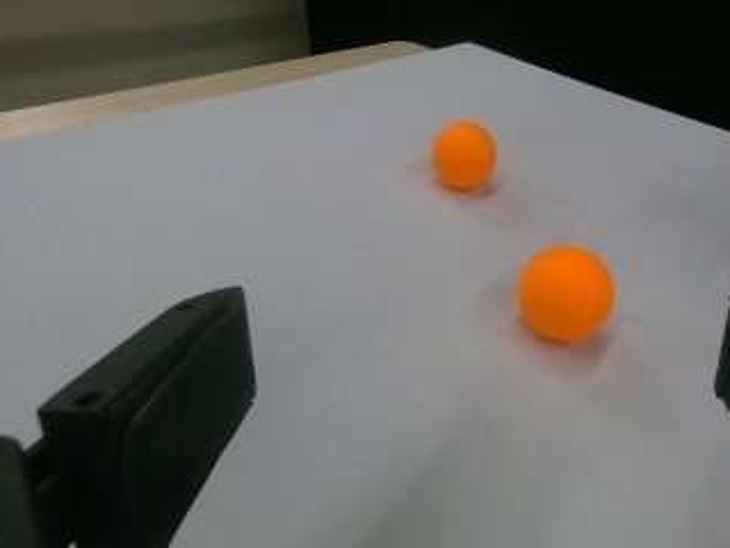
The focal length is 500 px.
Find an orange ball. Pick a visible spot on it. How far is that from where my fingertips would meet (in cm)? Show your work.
Where the fingertips would meet: at (475, 307), depth ~ 11.4 cm
Orange ball: at (566, 291), depth ~ 19.4 cm
Forward = object depth - fingertip depth = 19.4 - 11.4 = 8.0 cm
Right of the fingertips ~ 4.3 cm
Down from the fingertips ~ -0.1 cm
Straight-line distance = sqrt(forward**2 + right**2 + down**2) = sqrt(8.0**2 + 4.3**2 + (-0.1)**2) = 9.1 cm
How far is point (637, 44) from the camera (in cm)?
78.4
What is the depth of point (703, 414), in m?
0.195
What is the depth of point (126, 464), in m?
0.056
